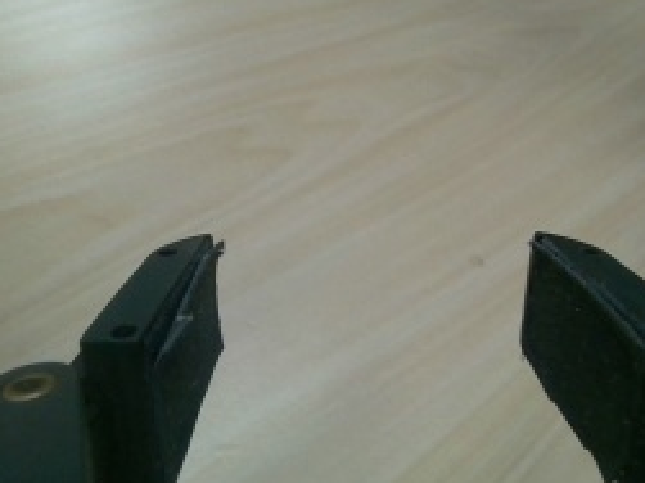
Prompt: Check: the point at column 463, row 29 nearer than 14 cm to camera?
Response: no

